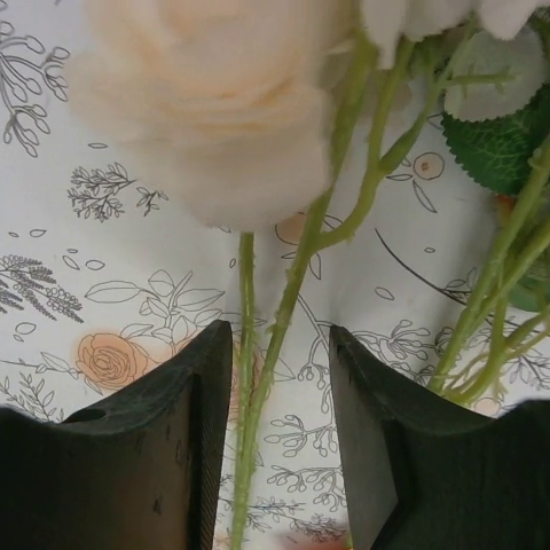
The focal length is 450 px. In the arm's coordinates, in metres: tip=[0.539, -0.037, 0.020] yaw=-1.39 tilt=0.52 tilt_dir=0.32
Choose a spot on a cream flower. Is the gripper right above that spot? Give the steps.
Cream flower: pixel (418, 20)
Where the gripper would land: (280, 325)
Offset right in the picture ≈ 0.036 m
Offset up in the picture ≈ 0.089 m
Picture right, in the arm's axes = (cos(yaw), sin(yaw)) = (cos(-1.39), sin(-1.39)) = (0.180, -0.984)
Picture up, in the arm's axes = (-sin(yaw), cos(yaw)) = (0.984, 0.180)
Move = offset right * picture right + offset up * picture up = 0.036 * (0.180, -0.984) + 0.089 * (0.984, 0.180) = (0.094, -0.019) m
New position = tip + move = (0.539, -0.037) + (0.094, -0.019) = (0.633, -0.056) m
Distance to move = sqrt(0.094^2 + (-0.019)^2) = 0.096 m
Lined up (within 0.02 m)? 0.096 >= 0.02, so no
